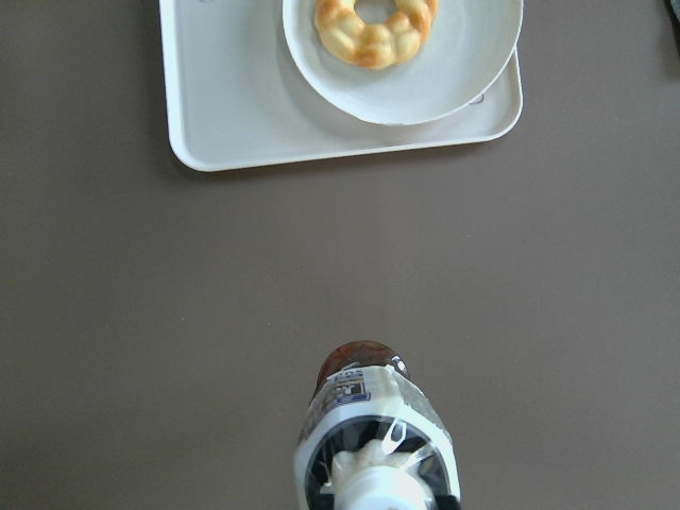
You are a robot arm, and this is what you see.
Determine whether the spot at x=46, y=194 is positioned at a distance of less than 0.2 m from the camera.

No

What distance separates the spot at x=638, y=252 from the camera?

0.416 m

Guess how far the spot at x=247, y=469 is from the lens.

0.426 m

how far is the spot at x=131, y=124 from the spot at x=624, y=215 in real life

0.443 m

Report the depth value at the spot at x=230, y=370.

0.432 m

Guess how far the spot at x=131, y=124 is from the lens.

0.450 m

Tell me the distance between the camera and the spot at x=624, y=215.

0.418 m

